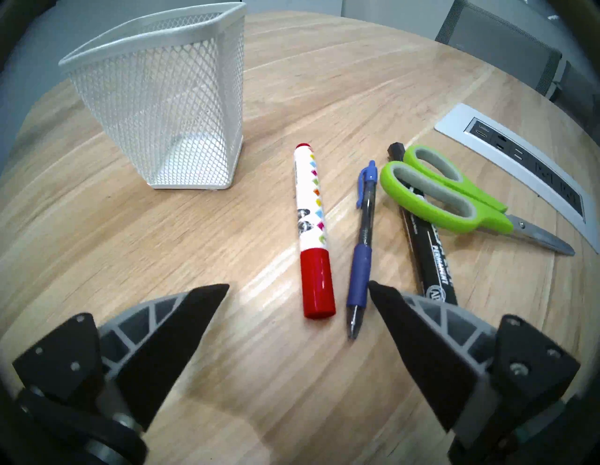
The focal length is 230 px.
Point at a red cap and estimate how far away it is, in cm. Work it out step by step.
Pixel: (318, 284)
Edges: (314, 248), (320, 318)
Apparent size = √((320 - 314)² + (318 - 248)²) = 70 px
Real size ≈ 3.7 cm
Distance = focal length · real size / apparent size = 230 · 3.7 / 70 = 12.2 cm
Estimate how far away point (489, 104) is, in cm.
30.5
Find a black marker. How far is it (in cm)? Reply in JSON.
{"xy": [429, 250], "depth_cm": 13.1}
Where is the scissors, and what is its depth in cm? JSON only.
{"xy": [454, 198], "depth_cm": 14.5}
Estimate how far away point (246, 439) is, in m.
0.088
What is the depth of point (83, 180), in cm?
18.3
